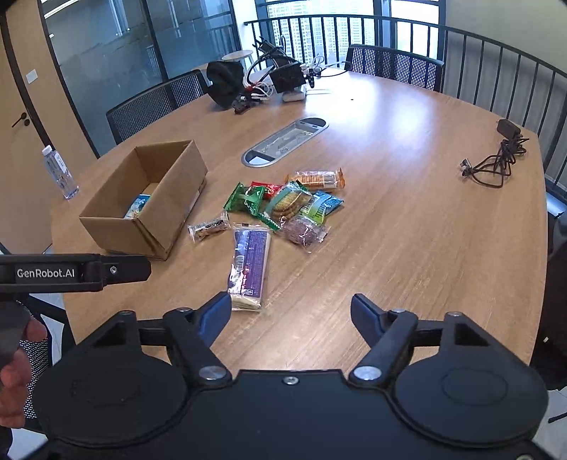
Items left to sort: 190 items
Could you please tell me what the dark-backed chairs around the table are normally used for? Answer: Sitting on
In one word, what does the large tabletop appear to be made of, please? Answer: Wood
Please give distance of the open cardboard box seen at <117, 226> from the long purple bar seen at <249, 263>. Answer in centimeters. Leave out the unit. Answer: 20.7
Need depth of the long purple bar seen at <249, 263> from the camera. Answer in centimeters. Leave out the unit. Answer: 33.4
What's the depth of the surface at <250, 285> in this frame (centimeters)? Leave out the unit. Answer: 31.7
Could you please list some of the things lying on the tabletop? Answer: Wrapped snacks, cardboard box, bottle, cables
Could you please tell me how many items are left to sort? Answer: There are 190 items left to sort.
From where the camera sits, does the surface at <367, 69> lie nearer than the open cardboard box seen at <117, 226>? True or false? Answer: false
